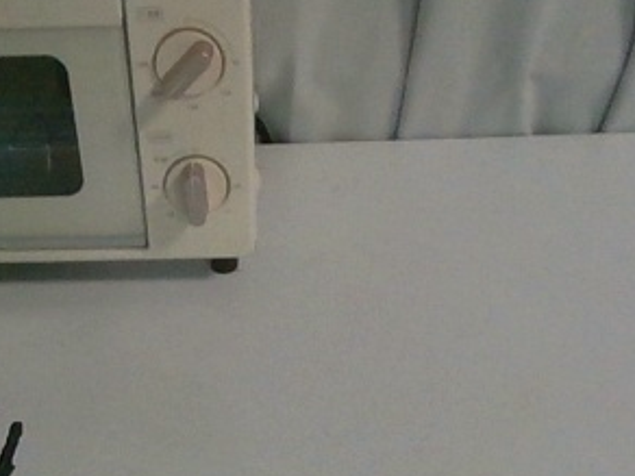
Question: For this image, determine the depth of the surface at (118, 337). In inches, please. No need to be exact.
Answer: 20 in

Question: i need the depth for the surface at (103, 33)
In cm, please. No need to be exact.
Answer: 43 cm

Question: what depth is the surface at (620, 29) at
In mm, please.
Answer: 646 mm

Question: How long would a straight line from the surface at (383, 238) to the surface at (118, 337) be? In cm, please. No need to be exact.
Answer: 19 cm

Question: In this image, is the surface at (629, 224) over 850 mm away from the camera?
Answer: No

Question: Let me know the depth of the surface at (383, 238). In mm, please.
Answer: 593 mm

